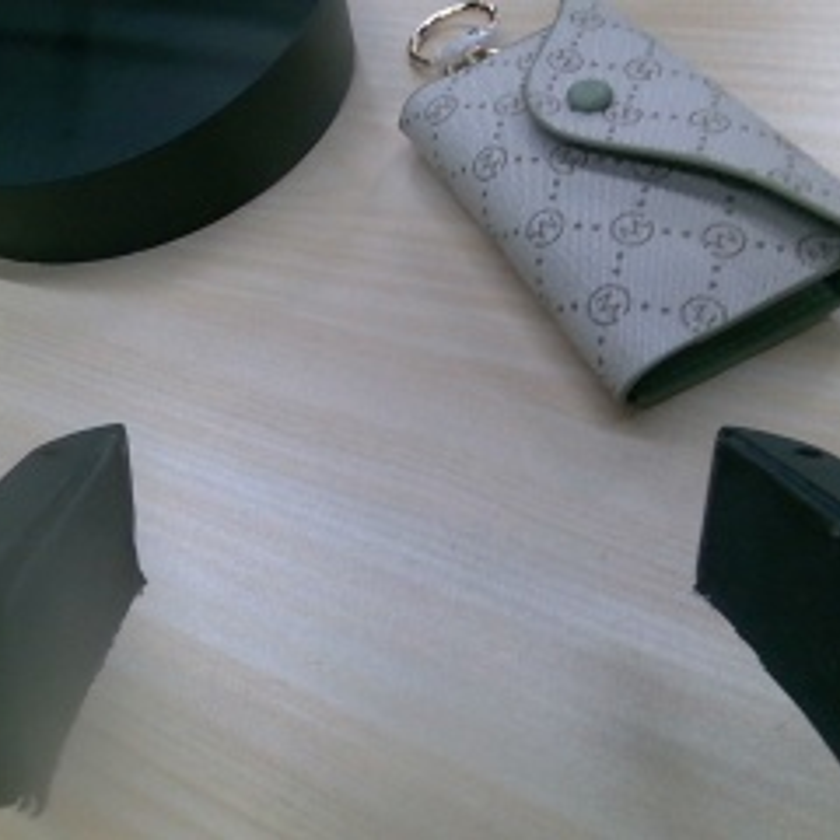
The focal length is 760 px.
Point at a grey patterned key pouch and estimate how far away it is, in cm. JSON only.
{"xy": [677, 229], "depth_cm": 15.6}
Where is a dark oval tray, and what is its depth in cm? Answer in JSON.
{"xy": [47, 131], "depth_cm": 24.7}
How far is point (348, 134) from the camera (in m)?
0.22
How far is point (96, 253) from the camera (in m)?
0.21
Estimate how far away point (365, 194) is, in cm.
20.8
